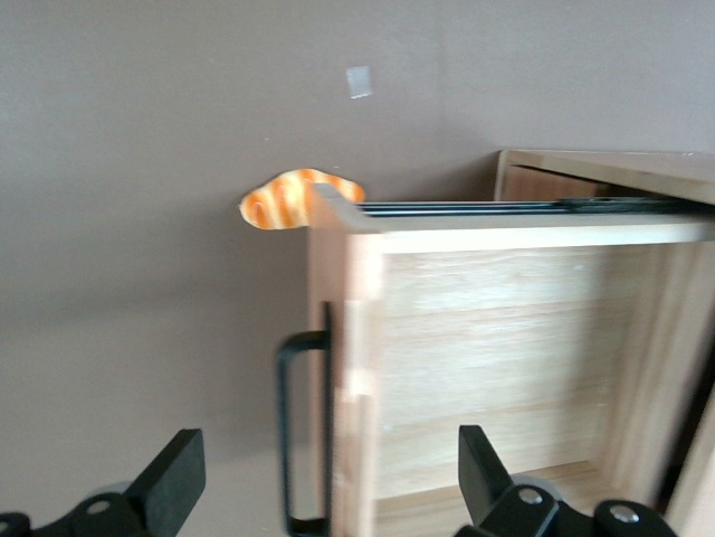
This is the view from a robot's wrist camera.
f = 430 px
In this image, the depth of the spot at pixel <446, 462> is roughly 40.7 cm.
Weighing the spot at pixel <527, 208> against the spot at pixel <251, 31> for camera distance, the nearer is the spot at pixel <527, 208>.
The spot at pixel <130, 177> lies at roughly 44.9 cm from the camera.
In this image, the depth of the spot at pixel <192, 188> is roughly 46.7 cm.
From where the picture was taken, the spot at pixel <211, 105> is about 44.4 cm away.
